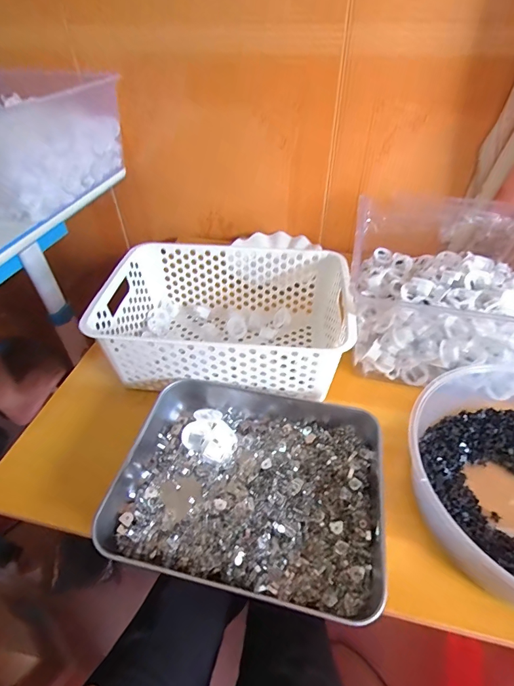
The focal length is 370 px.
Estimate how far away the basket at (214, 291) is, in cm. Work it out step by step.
Edges: (81, 318), (357, 335)
True span ≈ 37.7 cm
Span in the image = √((357 - 81)² + (335 - 318)²) = 277 px
Distance = focal length × true span / span in the image = 370 × 37.7 / 277 = 50.4 cm
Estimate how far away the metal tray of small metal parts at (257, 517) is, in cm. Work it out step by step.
Edges: (95, 513), (387, 596)
True span ≈ 31.6 cm
Span in the image = √((387 - 95)² + (596 - 513)²) = 304 px
Distance = focal length × true span / span in the image = 370 × 31.6 / 304 = 38.5 cm
